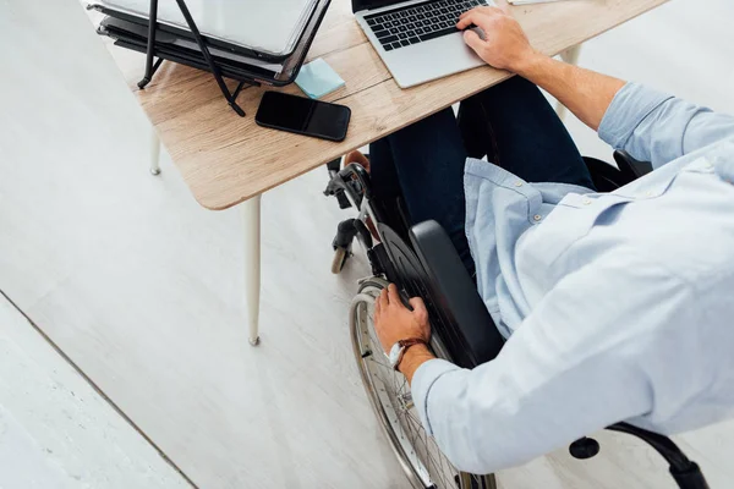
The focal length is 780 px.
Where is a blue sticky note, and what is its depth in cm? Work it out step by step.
Position in the image: (318, 80)
Endpoints: (296, 78), (343, 81)
Span in the image = sqrt((343 - 296)^2 + (81 - 78)^2) = 47 px
Real span: about 7.2 cm
Distance = focal length * real span / span in the image = 780 * 7.2 / 47 = 119.5 cm
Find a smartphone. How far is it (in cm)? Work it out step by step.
Position in the image: (303, 116)
Endpoints: (259, 108), (348, 124)
Span in the image = sqrt((348 - 259)^2 + (124 - 108)^2) = 90 px
Real span: about 13.5 cm
Distance = focal length * real span / span in the image = 780 * 13.5 / 90 = 117.0 cm
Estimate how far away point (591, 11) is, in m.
1.343
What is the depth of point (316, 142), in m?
1.160
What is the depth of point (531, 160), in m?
1.281
